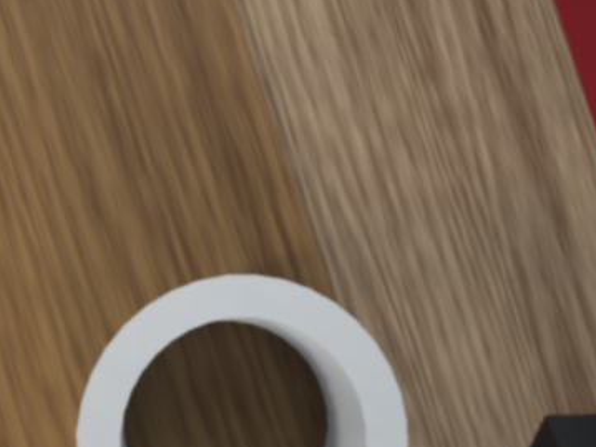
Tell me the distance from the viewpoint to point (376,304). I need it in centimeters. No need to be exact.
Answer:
around 29 centimetres
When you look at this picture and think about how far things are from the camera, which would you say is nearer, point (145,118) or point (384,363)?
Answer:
point (384,363)
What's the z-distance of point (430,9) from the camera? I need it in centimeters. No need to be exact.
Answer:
around 32 centimetres
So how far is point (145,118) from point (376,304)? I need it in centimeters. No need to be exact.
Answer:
around 11 centimetres
